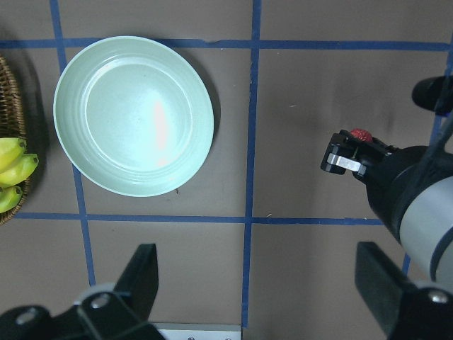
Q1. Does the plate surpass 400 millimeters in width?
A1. No

